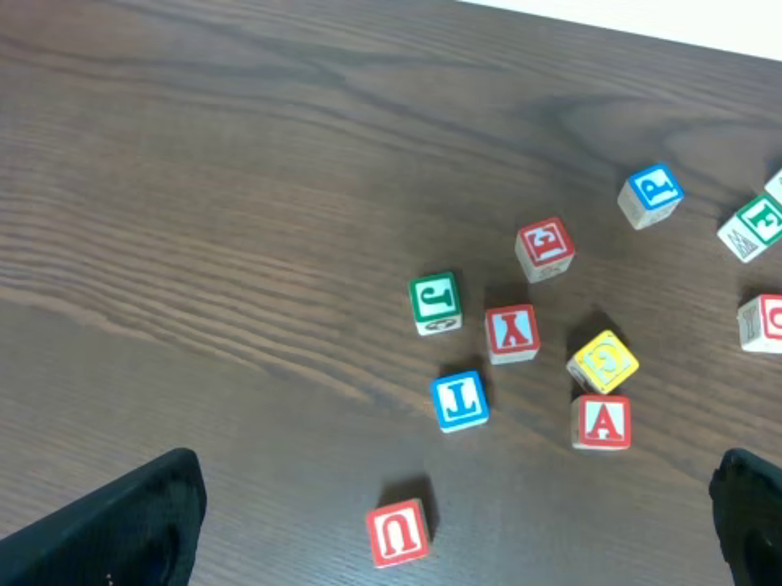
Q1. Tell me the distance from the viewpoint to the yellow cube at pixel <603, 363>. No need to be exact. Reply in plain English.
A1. The yellow cube at pixel <603, 363> is at a depth of 325mm.

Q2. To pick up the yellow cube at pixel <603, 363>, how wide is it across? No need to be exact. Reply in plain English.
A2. The yellow cube at pixel <603, 363> is roughly 35mm across.

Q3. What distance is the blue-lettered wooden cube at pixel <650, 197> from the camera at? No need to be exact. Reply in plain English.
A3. Along the camera's viewing axis, the blue-lettered wooden cube at pixel <650, 197> is 361mm out.

